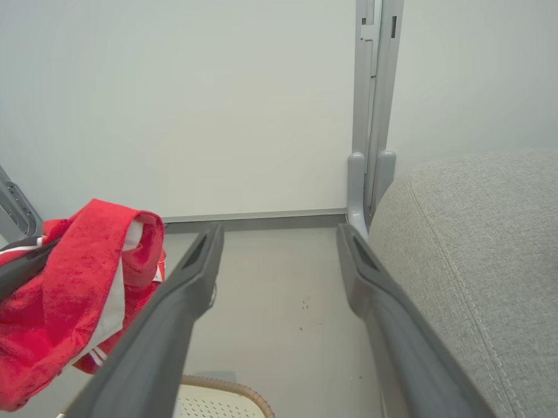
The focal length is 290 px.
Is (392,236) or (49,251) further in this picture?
(392,236)

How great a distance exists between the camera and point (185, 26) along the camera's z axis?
538 mm

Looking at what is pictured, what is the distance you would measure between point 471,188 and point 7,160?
41.51 inches

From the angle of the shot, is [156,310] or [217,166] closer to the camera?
[156,310]

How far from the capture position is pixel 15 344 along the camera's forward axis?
17.0 centimetres

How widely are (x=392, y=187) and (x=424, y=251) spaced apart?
6.03 inches

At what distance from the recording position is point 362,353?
52.7cm

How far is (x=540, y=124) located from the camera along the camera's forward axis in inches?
23.82

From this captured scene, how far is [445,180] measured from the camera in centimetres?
35.5

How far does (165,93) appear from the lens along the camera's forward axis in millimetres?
615

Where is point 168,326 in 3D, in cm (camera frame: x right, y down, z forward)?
(-2.7, 2.8, 6.8)

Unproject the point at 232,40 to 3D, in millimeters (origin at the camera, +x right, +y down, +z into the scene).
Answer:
(-91, -329, 550)

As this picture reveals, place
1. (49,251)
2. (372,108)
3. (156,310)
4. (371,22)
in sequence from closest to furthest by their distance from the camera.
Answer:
(156,310) → (49,251) → (371,22) → (372,108)

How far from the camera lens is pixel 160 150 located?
696mm

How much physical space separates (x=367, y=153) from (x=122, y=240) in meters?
0.595

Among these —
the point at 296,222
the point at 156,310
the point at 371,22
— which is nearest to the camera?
the point at 156,310

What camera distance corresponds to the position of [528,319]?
0.668 ft

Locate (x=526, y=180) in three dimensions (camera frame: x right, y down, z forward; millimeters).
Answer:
(268, -31, 312)

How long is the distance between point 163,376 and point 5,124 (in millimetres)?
942

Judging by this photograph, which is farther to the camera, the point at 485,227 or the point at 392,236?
the point at 392,236

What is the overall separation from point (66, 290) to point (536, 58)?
0.795 metres

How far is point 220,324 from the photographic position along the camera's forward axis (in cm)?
61.0

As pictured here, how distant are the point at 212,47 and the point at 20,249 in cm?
51.1
